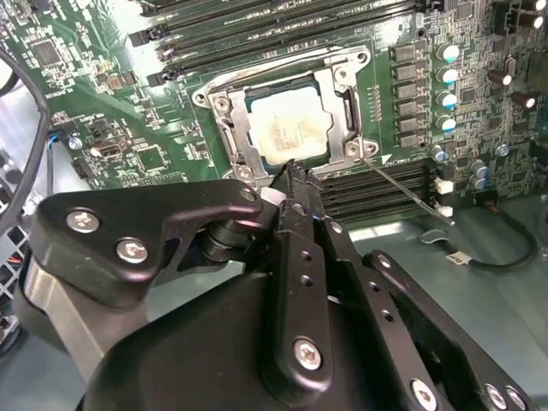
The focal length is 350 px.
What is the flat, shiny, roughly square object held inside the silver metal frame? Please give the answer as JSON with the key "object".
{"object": "CPU"}
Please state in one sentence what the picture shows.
The picture shows a black robotic gripper positioned over a computer motherboard, with its tip near the processor socket.
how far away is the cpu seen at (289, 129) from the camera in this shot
approx. 20.2 cm
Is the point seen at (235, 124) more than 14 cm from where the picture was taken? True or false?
true
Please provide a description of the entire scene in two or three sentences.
A black mechanical gripper with visible silver screws reaches over a green computer motherboard that lies on a grey metallic surface. A processor sits in a metal-framed socket near the gripper's tip, with long dark memory slots on either side of it. Small electronic components and some cables are also visible around the board.
